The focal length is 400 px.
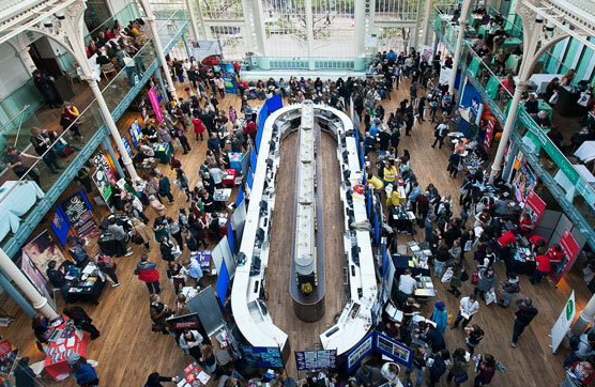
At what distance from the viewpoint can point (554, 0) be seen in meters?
10.7

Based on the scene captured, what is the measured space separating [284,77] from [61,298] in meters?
18.5

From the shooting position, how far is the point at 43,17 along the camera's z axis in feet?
38.8

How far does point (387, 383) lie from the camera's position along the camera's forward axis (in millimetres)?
8886

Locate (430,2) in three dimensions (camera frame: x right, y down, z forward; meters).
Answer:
(8.27, -11.83, 24.09)

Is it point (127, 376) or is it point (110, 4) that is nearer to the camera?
point (127, 376)

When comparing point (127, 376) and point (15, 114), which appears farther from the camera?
point (15, 114)

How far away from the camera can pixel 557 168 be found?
37.3 ft

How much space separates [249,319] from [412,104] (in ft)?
45.1

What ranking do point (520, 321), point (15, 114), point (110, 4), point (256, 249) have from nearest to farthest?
point (520, 321) → point (256, 249) → point (15, 114) → point (110, 4)

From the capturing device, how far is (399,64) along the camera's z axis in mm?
24092

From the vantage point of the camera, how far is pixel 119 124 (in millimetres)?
21058

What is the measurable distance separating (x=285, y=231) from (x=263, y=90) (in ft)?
40.5

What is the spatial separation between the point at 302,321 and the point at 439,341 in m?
3.69

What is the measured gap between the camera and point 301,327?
10916mm

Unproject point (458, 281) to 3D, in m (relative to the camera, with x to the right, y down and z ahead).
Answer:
(4.72, 2.58, 11.38)

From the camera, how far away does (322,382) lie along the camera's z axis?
29.3 ft

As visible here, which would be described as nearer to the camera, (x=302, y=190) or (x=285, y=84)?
(x=302, y=190)

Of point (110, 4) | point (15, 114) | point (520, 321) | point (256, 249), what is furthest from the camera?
point (110, 4)

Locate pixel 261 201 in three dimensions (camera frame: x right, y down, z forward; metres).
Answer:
(-1.21, 0.27, 13.71)

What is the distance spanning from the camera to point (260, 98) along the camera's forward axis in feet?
77.2

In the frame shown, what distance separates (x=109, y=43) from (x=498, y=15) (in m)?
19.0

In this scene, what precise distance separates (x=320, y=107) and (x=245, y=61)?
10.6 meters
